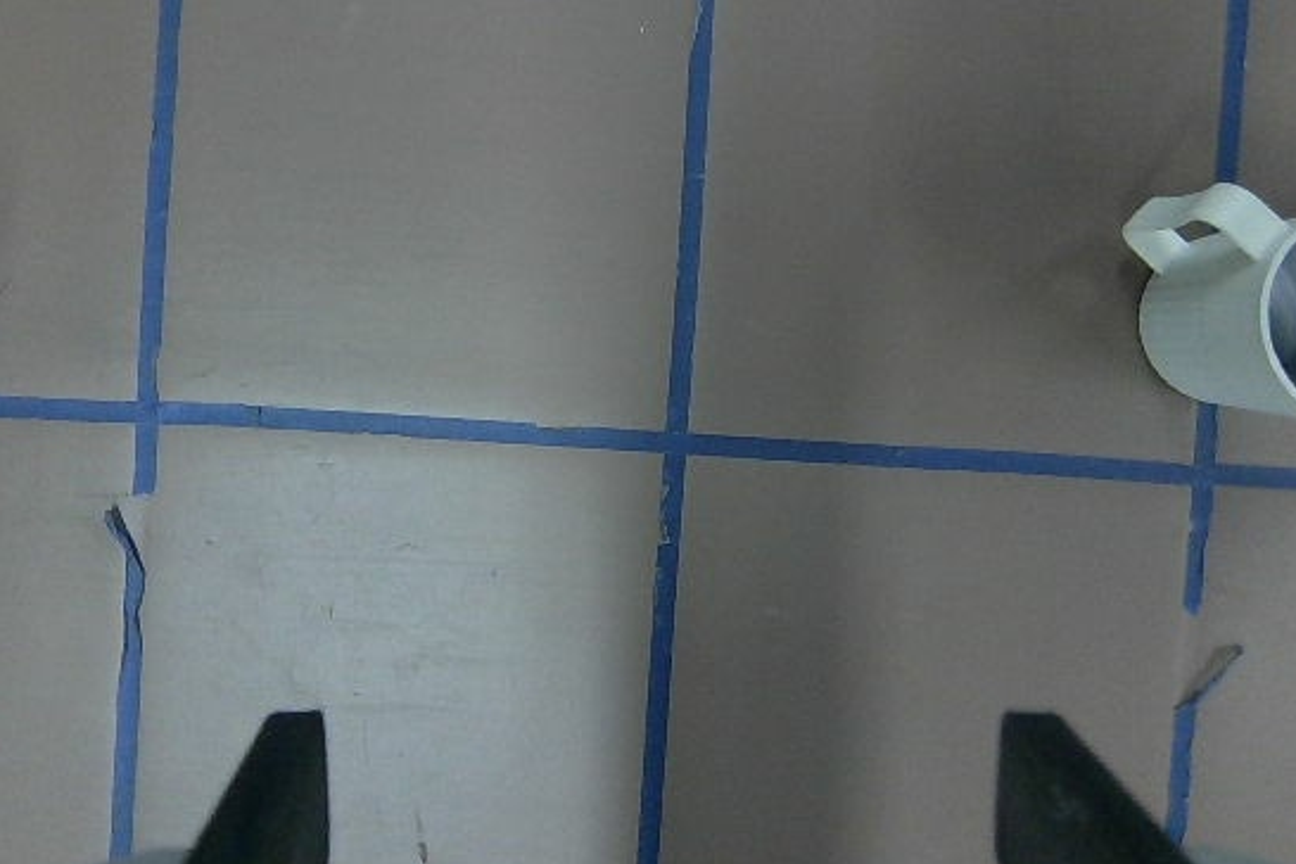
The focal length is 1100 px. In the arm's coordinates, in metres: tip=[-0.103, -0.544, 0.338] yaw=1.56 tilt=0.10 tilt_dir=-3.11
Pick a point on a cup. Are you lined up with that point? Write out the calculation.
Cup: at (1230, 316)
Where the gripper would land: (600, 468)
Gap right in the picture ≈ 0.245 m
Gap up in the picture ≈ 0.066 m
Picture right, in the arm's axes = (cos(yaw), sin(yaw)) = (cos(1.56), sin(1.56)) = (0.011, 1.000)
Picture up, in the arm's axes = (-sin(yaw), cos(yaw)) = (-1.000, 0.011)
Move = gap right · picture right + gap up · picture up = 0.245 · (0.011, 1.000) + 0.066 · (-1.000, 0.011) = (-0.063, 0.246) m
New position = tip + move = (-0.103, -0.544) + (-0.063, 0.246) = (-0.166, -0.298) m
Distance to move = √((-0.063)² + 0.246²) = 0.254 m
Lined up (within 0.02 m)? 0.254 ≥ 0.02, so no
